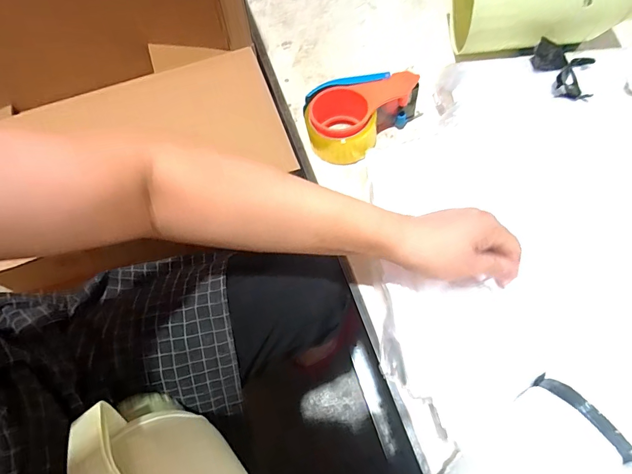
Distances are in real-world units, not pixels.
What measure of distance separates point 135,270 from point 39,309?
0.356 ft

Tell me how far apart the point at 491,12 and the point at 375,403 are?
0.722 m

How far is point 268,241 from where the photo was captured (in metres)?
0.346

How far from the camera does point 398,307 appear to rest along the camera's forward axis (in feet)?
1.339

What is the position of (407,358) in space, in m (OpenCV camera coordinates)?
(0.091, 0.121, 0.390)

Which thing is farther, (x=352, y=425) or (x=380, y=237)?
(x=352, y=425)

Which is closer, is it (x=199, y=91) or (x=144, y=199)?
(x=144, y=199)

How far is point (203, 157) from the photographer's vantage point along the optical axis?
31.4 cm

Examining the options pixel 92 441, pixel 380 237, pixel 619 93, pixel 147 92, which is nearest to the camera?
pixel 92 441

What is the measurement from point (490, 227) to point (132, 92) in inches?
22.28

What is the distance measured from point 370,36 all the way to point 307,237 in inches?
18.29

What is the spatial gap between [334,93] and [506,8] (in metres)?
0.249

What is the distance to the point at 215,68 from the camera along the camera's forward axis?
618 mm

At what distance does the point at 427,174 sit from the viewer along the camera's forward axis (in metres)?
0.488

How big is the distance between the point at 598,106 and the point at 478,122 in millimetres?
164

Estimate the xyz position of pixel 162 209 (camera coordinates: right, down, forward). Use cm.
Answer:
(-12.1, -2.1, 30.9)

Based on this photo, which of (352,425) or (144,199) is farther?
(352,425)

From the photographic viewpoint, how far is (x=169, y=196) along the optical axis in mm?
301

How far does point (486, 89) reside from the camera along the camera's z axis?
1.652 ft

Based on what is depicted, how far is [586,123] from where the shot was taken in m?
0.496

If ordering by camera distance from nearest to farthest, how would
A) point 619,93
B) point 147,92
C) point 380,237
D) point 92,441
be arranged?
point 92,441, point 380,237, point 619,93, point 147,92

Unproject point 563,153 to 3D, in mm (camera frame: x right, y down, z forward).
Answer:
(304, -102, 483)

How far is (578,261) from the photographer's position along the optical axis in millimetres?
446
